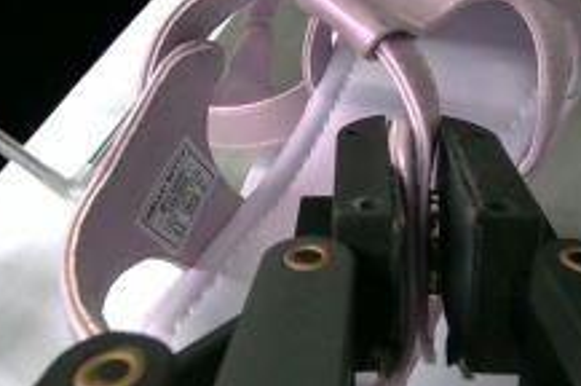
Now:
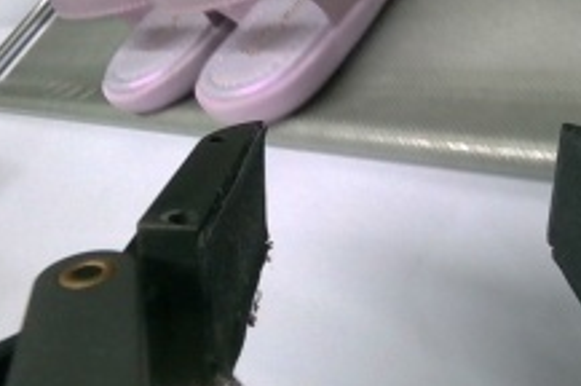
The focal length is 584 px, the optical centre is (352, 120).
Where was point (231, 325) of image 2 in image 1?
on the gripper
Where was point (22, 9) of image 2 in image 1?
[128, 98]
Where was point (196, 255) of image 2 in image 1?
on the gripper
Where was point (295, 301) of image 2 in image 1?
out of view
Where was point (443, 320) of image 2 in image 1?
out of view
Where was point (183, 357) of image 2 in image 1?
on the gripper
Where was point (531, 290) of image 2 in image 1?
out of view
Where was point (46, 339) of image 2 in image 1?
on the gripper
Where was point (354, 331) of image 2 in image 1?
out of view
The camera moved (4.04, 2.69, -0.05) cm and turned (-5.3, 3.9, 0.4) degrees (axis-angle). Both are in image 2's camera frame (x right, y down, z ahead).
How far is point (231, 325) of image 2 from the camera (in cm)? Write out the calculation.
In image 1: it moves with the camera, so can't triangulate
Estimated depth ~ 8.3 cm
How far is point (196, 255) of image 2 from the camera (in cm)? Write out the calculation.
In image 1: it moves with the camera, so can't triangulate
Estimated depth ~ 7.0 cm
